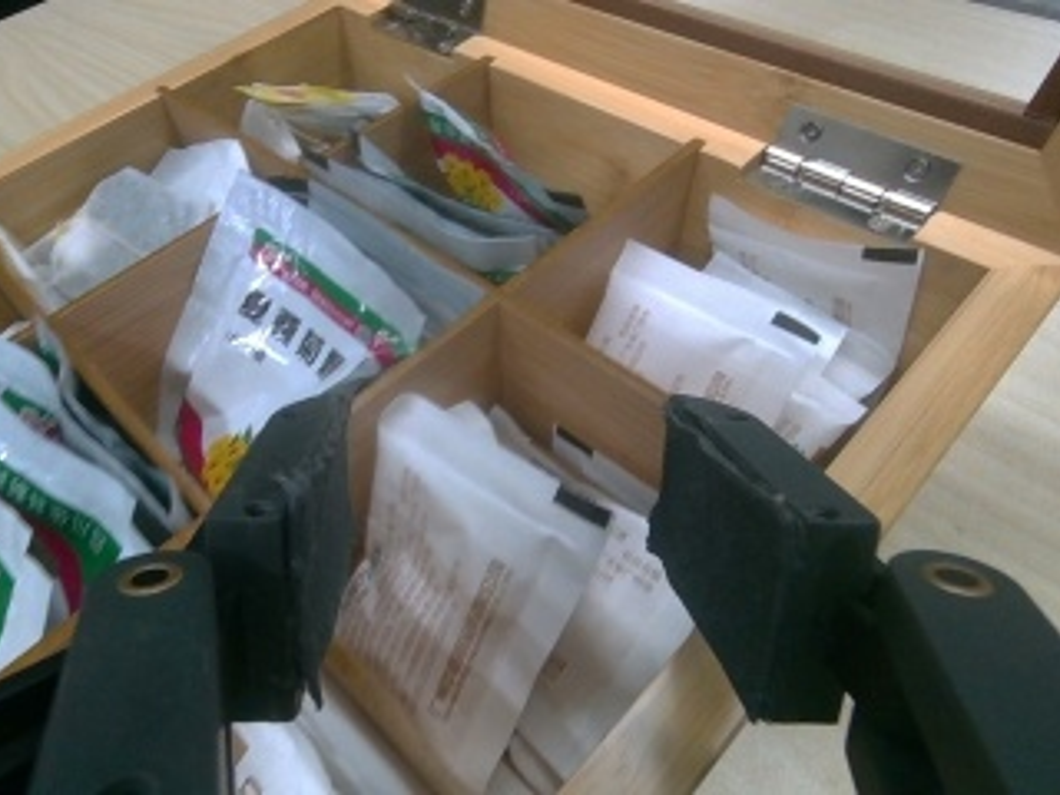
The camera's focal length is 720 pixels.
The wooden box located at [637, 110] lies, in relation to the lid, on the left side of it in the image.
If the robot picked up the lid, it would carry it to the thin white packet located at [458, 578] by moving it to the left in the frame.
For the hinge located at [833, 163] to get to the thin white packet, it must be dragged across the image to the left.
